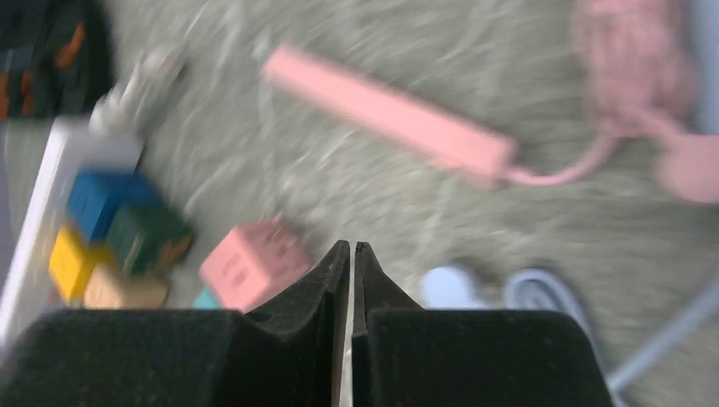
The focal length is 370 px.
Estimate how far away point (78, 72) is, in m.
0.428
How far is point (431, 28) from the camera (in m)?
0.283
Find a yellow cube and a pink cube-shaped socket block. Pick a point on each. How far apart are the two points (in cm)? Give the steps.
Yellow cube: pixel (75, 258), depth ≈ 39.0 cm
Pink cube-shaped socket block: pixel (258, 262), depth ≈ 29.8 cm
Difference across the image ≈ 22.4 cm
Depth difference = 39.0 - 29.8 = 9.2 cm
Straight-line distance = sqrt(difference across the image^2 + depth difference^2) = sqrt(22.4^2 + 9.2^2) = 24.2 cm
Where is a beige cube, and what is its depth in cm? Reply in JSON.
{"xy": [115, 292], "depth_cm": 38.2}
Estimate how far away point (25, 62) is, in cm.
47.0
